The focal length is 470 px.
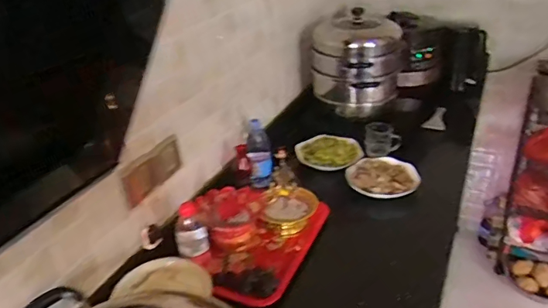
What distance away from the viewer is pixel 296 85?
1.597m

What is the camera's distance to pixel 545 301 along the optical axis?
190.6 cm

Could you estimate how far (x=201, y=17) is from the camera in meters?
1.047

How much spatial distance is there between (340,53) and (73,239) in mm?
1004

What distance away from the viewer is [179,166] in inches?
41.77

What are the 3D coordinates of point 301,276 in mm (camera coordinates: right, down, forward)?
(70, 315, 1193)

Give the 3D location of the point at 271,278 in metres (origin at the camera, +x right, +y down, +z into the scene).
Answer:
(-0.006, 0.265, 0.994)

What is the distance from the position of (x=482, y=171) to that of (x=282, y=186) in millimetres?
1630

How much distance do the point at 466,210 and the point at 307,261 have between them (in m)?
1.506

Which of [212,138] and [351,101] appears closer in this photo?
[212,138]

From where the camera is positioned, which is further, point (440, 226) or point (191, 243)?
point (440, 226)

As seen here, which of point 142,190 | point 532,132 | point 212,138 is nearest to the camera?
point 142,190

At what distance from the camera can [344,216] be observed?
1.450 metres

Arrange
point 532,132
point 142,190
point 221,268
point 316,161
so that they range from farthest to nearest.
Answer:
point 532,132
point 316,161
point 221,268
point 142,190

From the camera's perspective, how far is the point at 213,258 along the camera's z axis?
107.7cm

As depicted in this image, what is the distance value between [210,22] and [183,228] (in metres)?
0.478

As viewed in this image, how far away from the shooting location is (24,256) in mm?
733

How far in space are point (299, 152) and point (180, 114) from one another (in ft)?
1.603

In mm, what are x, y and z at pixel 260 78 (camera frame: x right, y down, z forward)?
(-41, -230, 1420)

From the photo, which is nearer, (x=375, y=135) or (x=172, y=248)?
(x=172, y=248)

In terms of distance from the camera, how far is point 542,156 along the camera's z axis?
82.96 inches

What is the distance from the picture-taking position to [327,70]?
5.052ft

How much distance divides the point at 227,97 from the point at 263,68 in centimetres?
22.3
